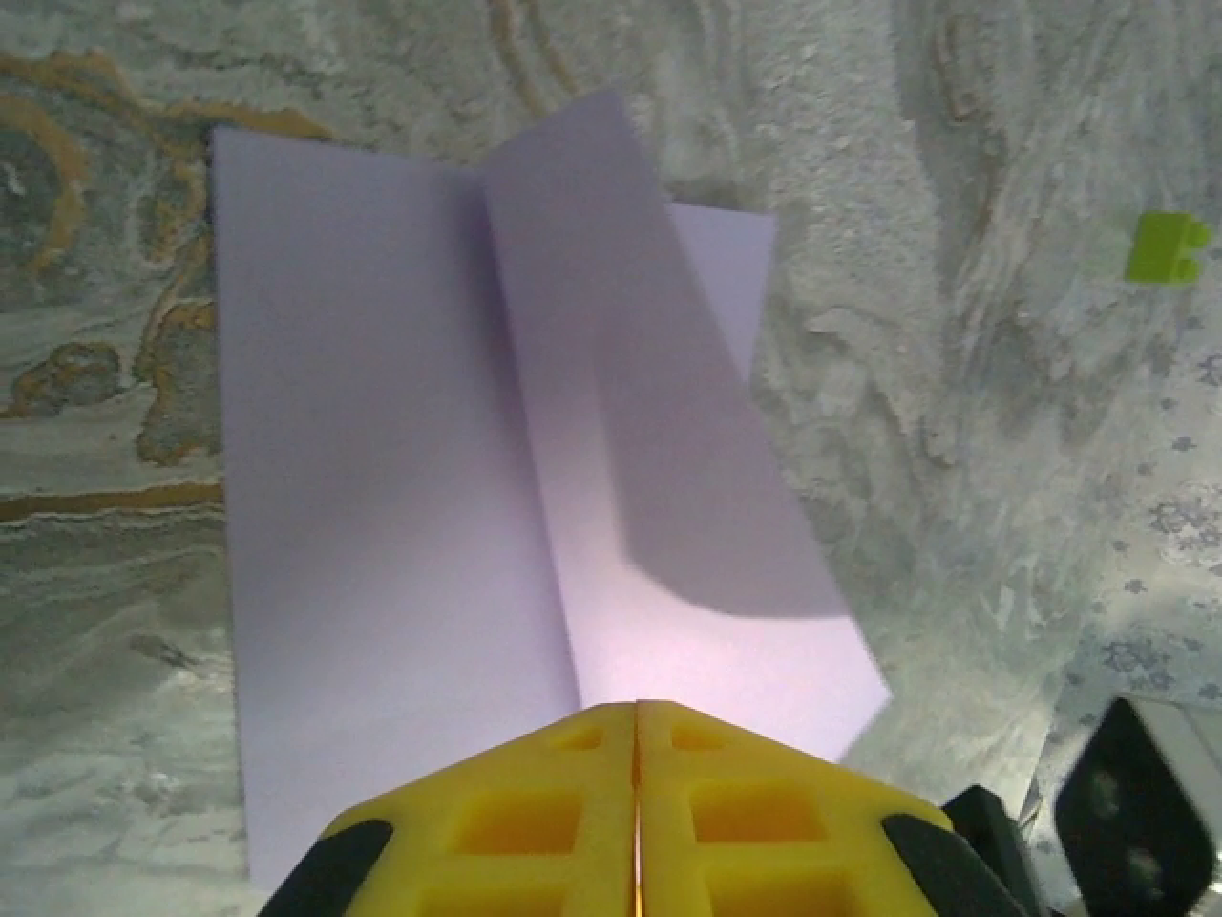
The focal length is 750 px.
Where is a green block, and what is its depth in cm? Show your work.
Position in the image: (1169, 239)
Opposite edges: (1159, 283), (1179, 213)
Span in pixels = √((1179 − 1159)² + (283 − 213)²) = 73 px
Physical span ≈ 3.2 cm
Distance from the camera = focal length × physical span / span in pixels = 750 × 3.2 / 73 = 32.9 cm
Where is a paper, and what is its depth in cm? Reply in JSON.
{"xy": [413, 600], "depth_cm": 11.2}
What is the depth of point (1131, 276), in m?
0.360
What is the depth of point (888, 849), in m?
0.058
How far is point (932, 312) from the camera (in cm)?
21.7
